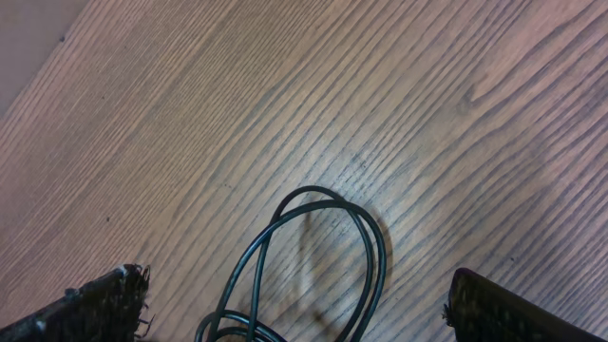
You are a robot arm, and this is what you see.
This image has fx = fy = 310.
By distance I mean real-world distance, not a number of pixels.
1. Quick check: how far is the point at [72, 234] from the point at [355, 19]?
31.8 centimetres
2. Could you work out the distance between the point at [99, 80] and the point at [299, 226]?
26.0 centimetres
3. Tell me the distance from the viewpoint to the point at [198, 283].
24.1 centimetres
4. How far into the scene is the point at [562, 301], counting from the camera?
17.1 centimetres
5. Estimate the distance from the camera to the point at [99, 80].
31.2 centimetres
